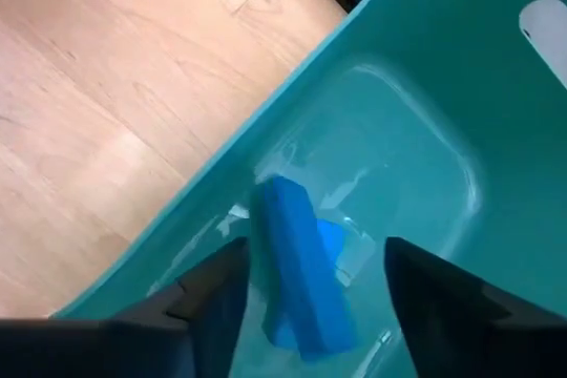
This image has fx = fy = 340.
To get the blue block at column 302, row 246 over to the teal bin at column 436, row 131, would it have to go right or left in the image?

right

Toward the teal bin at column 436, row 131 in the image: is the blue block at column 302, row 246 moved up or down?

up

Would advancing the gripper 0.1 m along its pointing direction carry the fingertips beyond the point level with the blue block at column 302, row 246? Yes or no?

yes

